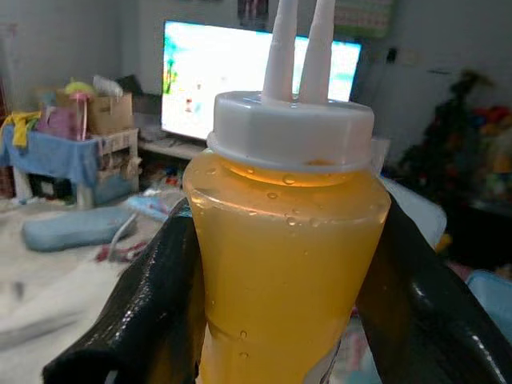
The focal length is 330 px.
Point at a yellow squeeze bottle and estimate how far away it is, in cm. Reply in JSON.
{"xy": [290, 206], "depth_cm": 5.9}
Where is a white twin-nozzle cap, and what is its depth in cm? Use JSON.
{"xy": [270, 130], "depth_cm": 5.9}
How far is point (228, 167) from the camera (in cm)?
6.7
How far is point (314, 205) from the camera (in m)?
0.060
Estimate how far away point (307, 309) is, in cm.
6.9
